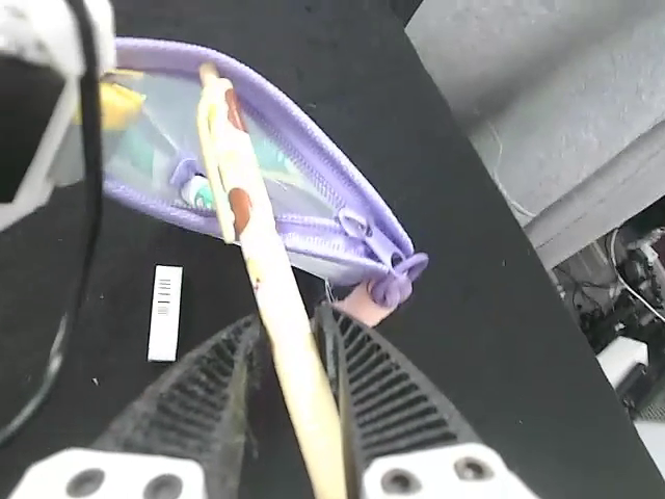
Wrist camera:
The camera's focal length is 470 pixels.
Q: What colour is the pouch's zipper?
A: The zipper is purple.
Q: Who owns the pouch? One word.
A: Unknown
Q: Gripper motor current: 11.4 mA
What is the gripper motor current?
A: 11.4 mA
Q: Report the longest visible dimension of the item located at x=164, y=311. (Unit: centimetres) Roughly is fine. Use a full sentence.
A: Judging from the image, the item located at x=164, y=311 is about 6 centimetres long.
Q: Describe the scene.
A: A gripper with black ridged fingers holds a cream pen with brown patches over a black surface. Behind it is a clear pouch with purple trim, and a small white strip with barcode-like lines lies to the left. A grey surface and some cluttered cables are visible on the right.
